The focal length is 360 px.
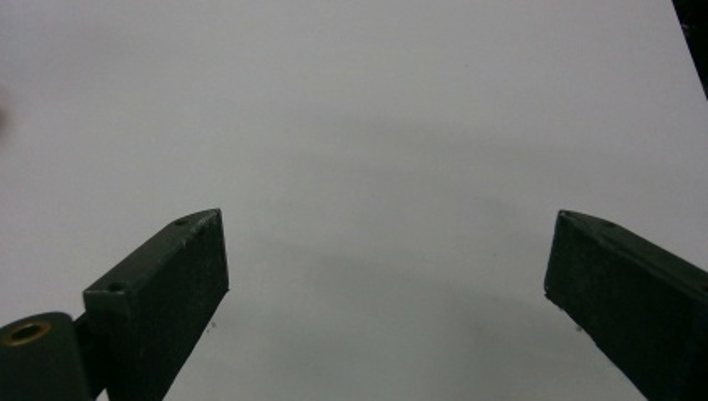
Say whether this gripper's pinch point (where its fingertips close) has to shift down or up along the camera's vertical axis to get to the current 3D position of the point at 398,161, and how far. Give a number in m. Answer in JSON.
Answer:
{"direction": "up", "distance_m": 0.023}

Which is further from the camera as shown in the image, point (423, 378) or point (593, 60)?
point (593, 60)

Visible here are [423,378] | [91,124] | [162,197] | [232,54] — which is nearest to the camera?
[423,378]

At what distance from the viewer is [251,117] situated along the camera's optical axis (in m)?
0.17

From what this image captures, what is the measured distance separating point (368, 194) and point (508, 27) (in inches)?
5.40

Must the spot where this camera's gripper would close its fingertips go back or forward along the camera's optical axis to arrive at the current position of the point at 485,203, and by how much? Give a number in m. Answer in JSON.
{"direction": "forward", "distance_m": 0.032}

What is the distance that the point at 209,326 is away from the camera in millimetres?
120

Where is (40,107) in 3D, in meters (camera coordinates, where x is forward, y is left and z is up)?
(0.176, 0.152, 0.045)

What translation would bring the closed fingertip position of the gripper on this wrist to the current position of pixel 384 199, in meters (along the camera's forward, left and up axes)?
(0.034, -0.004, 0.007)

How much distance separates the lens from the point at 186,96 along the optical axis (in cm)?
17.8

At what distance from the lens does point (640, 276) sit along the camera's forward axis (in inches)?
2.57

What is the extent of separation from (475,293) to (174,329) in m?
0.10

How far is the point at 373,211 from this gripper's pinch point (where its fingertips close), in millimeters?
31

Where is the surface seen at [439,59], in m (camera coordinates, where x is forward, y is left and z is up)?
(0.190, -0.046, 0.074)

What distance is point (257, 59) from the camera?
19.2 cm

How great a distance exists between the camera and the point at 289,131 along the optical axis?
0.543 ft

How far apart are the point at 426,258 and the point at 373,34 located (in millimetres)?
134

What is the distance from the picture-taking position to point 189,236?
0.08 m

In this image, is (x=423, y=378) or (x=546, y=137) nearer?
(x=423, y=378)

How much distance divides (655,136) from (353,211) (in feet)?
0.46

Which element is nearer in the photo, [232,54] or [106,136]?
[106,136]

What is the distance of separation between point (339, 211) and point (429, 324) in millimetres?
53

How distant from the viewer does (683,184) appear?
14.8cm

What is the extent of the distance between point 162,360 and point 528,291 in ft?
0.37

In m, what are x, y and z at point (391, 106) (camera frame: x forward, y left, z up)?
(0.173, -0.018, 0.045)

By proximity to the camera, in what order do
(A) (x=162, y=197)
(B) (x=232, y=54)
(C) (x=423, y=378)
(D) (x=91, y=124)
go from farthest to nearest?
(B) (x=232, y=54)
(D) (x=91, y=124)
(A) (x=162, y=197)
(C) (x=423, y=378)

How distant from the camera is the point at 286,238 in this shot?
5.43 inches
